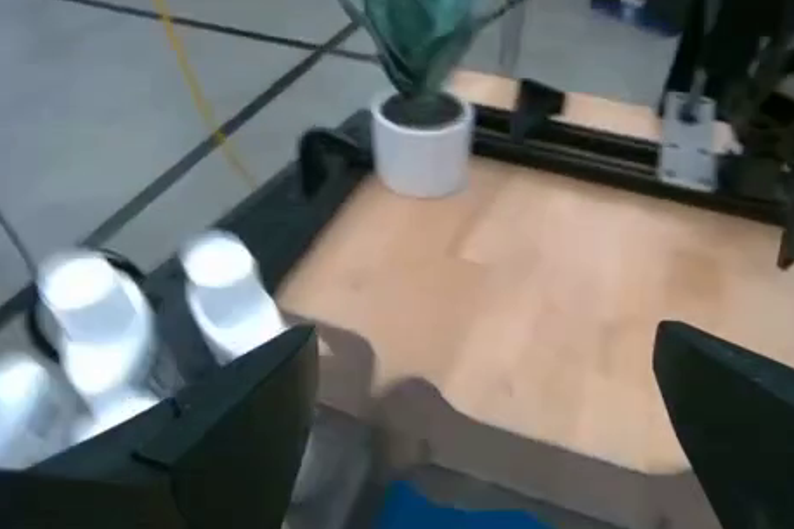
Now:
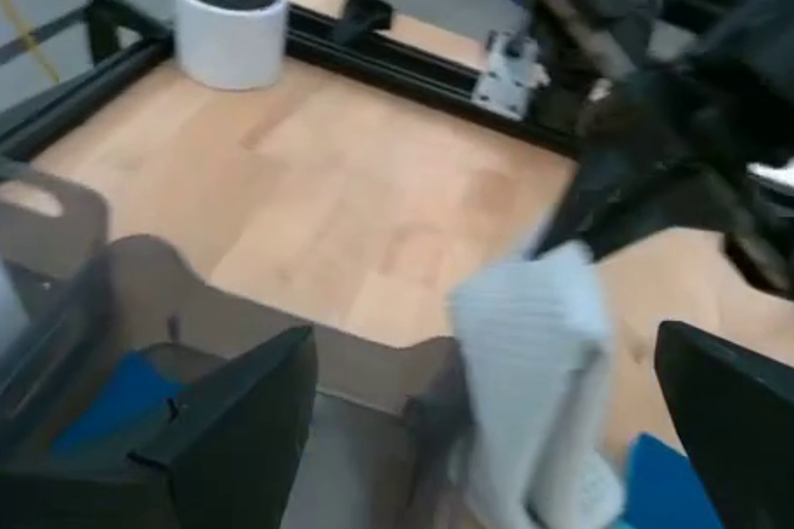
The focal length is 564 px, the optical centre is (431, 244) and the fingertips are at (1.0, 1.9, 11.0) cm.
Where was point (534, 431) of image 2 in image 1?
out of view
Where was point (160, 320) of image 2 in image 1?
[416, 444]
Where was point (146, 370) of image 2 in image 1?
[413, 495]
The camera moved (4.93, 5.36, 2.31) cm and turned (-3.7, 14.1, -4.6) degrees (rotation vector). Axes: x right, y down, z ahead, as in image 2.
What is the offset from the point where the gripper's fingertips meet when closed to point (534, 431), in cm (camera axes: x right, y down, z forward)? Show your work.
In image 1: out of view, so can't triangulate
Depth by eye ≈ 21.8 cm
Right of the camera = (x - centre x) · depth / focal length = (534 - 431) · 21.8 / 564 = 4.0 cm
Down from the camera = (y - centre y) · depth / focal length = (431 - 244) · 21.8 / 564 = 7.2 cm
From the fingertips = (right, down, depth) - fingertips = (4.0, 7.2, 21.8) - (1.0, 1.9, 11.0) = (3.0, 5.3, 10.8) cm
Between the fingers? no
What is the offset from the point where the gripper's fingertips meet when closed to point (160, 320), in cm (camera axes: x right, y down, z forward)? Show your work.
In image 1: (416, 444)
Lens distortion: small
Corrected for the turn = (416, 444) rotated by (3.7, -14.1, 4.6) degrees = (260, 403)
Parallax in x = 260 - 160 = 100 px
Pixels from centre = 260 - 431 = -171 px
Depth = (focal length · move right - pixels from centre · move ahead) / parallax = (564 · 4.93 - (-171) · 2.31) / 100 = (2780.52 - (-395.01)) / 100 = 3175.53 / 100 = 31.8 cm
Right of the camera = (x - centre x) · depth / focal length = (160 - 431) · 31.8 / 564 = -15.3 cm
Down from the camera = (y - centre y) · depth / focal length = (320 - 244) · 31.8 / 564 = 4.3 cm
From the fingertips = (right, down, depth) - fingertips = (-15.3, 4.3, 31.8) - (1.0, 1.9, 11.0) = (-16.3, 2.4, 20.8) cm
Between the fingers? no
